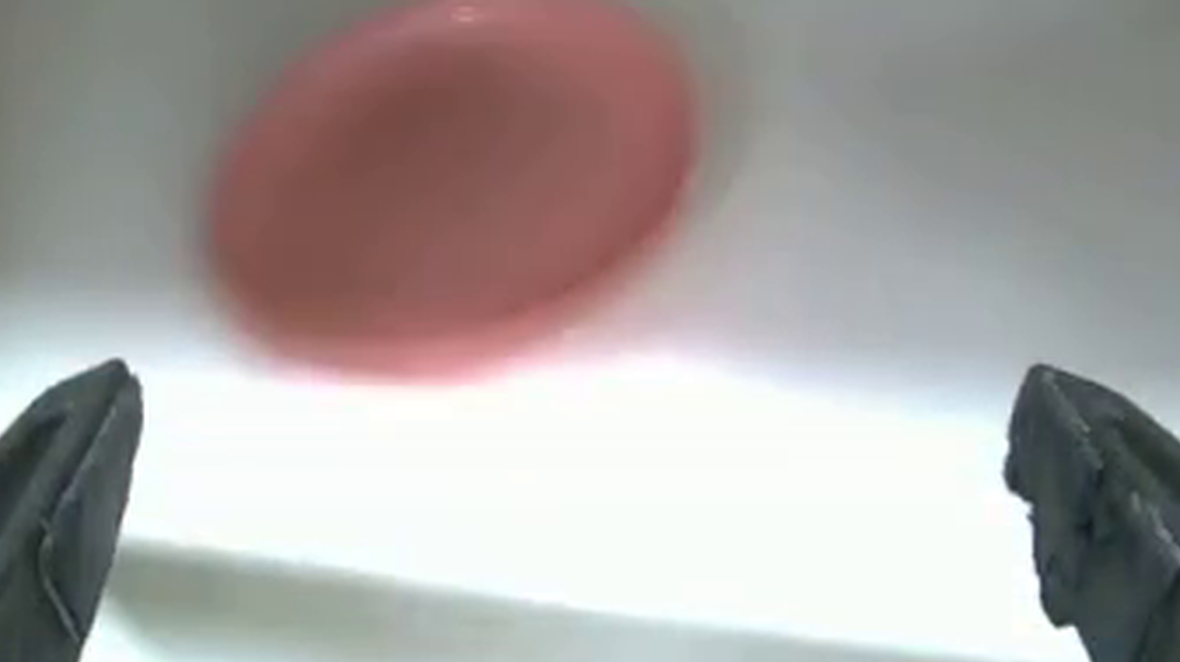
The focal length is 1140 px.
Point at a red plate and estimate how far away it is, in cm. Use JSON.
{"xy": [456, 166], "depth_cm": 38.3}
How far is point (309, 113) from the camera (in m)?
0.40
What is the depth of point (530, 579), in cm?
29.9
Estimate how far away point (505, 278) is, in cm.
34.7
